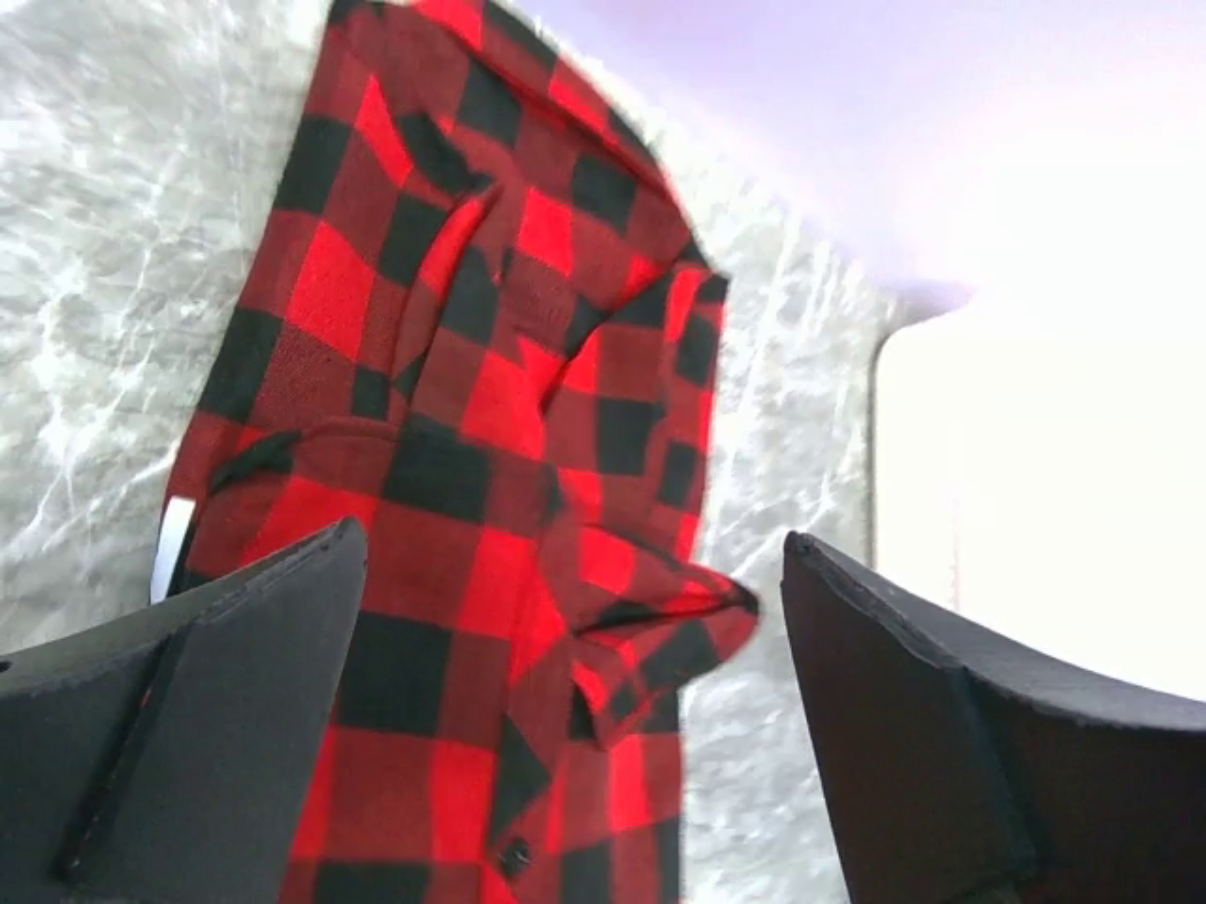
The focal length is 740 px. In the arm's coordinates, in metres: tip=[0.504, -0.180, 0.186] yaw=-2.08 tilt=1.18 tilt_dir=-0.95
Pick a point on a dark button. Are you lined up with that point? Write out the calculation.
Dark button: pixel (517, 855)
Spot straight below the gripper: (255, 536)
Error right in the picture ≈ 0.076 m
Error up in the picture ≈ -0.114 m
Picture right, in the arm's axes = (cos(yaw), sin(yaw)) = (cos(-2.08), sin(-2.08)) = (-0.487, -0.873)
Picture up, in the arm's axes = (-sin(yaw), cos(yaw)) = (0.873, -0.487)
Move = error right × picture right + error up × picture up = 0.076 × (-0.487, -0.873) + (-0.114) × (0.873, -0.487) = (-0.137, -0.011) m
Target = tip + move = (0.504, -0.180) + (-0.137, -0.011) = (0.367, -0.191) m
Length of the move = √((-0.137)² + (-0.011)²) = 0.137 m
Lined up (within 0.02 m)? 0.137 ≥ 0.02, so no
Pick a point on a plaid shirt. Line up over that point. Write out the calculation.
Plaid shirt: pixel (466, 362)
Spot straight below the gripper: (255, 536)
Error right in the picture ≈ 0.066 m
Error up in the picture ≈ 0.071 m
Picture right, in the arm's axes = (cos(yaw), sin(yaw)) = (cos(-2.08), sin(-2.08)) = (-0.487, -0.873)
Picture up, in the arm's axes = (-sin(yaw), cos(yaw)) = (0.873, -0.487)
Move = error right × picture right + error up × picture up = 0.066 × (-0.487, -0.873) + 0.071 × (0.873, -0.487) = (0.030, -0.092) m
Target = tip + move = (0.504, -0.180) + (0.030, -0.092) = (0.534, -0.272) m
Length of the move = √(0.030² + (-0.092)²) = 0.097 m
Already lined up (within 0.02 m)? 0.097 ≥ 0.02, so no
